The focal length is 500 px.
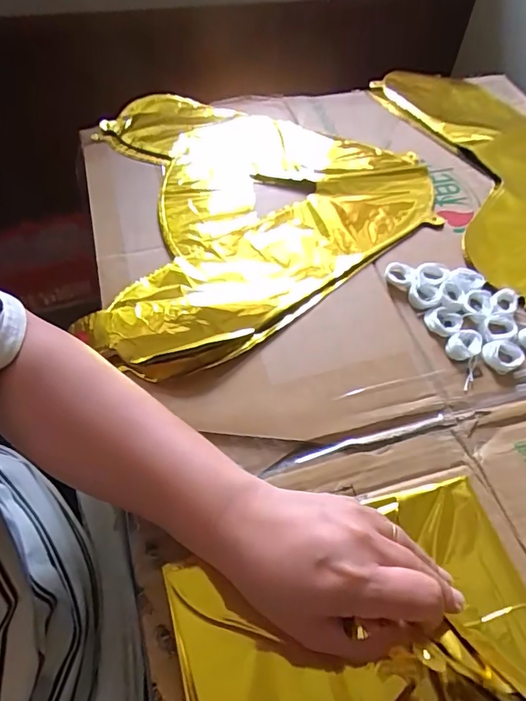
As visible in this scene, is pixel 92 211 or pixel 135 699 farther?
pixel 92 211

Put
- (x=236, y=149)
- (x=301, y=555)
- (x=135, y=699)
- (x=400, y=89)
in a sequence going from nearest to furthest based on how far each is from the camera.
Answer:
(x=301, y=555) < (x=135, y=699) < (x=236, y=149) < (x=400, y=89)

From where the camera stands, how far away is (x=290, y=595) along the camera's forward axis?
0.25 meters

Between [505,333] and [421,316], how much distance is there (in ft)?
0.23

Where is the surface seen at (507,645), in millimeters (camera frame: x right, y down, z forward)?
(141, 170, 282)

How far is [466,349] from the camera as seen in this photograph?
41.5cm

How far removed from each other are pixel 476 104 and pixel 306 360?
19.60 inches

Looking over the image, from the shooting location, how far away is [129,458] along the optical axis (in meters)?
0.30

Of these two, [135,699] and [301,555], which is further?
[135,699]

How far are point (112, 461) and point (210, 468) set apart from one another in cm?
6.2

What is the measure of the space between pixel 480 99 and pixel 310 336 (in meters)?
0.49

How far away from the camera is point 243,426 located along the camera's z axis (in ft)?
1.21

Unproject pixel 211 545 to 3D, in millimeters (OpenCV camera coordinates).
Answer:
(-29, 109, 272)

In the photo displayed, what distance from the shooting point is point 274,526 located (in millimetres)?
262

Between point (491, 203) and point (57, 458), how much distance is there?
493 millimetres

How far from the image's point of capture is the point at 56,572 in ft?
1.31

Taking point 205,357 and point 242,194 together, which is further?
point 242,194

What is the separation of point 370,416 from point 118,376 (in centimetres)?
18.9

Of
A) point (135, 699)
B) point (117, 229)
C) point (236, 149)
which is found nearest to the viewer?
point (135, 699)

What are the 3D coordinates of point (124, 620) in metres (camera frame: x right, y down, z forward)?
(-0.129, 0.251, 0.451)

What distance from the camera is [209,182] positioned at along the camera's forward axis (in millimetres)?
551

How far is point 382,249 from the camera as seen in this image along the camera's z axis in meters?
0.49

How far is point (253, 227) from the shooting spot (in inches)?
19.51
